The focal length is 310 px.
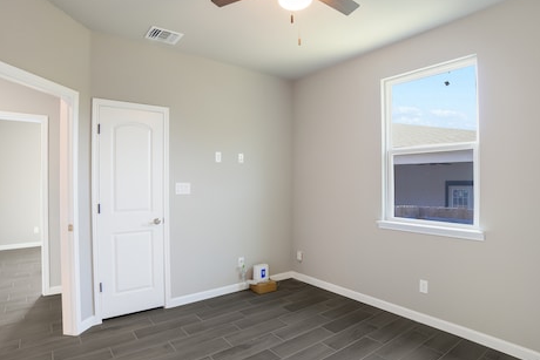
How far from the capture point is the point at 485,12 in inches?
101

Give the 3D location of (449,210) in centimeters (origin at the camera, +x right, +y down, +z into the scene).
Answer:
(166, 29, 289)

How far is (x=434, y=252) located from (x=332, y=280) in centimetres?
134

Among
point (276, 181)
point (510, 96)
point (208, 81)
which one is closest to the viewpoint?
point (510, 96)

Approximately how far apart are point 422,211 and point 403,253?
0.46 metres

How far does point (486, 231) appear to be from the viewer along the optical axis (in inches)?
101

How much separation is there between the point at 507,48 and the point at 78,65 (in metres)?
3.57

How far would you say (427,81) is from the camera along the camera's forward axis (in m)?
3.06

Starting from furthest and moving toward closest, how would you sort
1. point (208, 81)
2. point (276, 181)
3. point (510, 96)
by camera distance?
point (276, 181) > point (208, 81) > point (510, 96)

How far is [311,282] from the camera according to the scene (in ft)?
13.3

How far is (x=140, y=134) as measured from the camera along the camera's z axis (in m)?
3.13

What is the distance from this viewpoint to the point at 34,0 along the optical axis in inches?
87.5

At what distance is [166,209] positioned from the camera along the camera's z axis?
328 cm

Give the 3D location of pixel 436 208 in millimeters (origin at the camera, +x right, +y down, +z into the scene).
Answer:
(1594, 276, 2995)

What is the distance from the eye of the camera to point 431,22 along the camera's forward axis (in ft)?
9.04

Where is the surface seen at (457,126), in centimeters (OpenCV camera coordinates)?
(167, -48, 281)

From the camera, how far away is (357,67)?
351 cm

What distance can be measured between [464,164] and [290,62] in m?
2.14

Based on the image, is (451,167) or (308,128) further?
(308,128)

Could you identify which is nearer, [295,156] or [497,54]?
[497,54]

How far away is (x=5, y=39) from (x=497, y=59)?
11.8 feet

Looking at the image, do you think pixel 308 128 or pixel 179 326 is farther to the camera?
pixel 308 128

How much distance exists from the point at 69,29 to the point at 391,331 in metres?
3.88
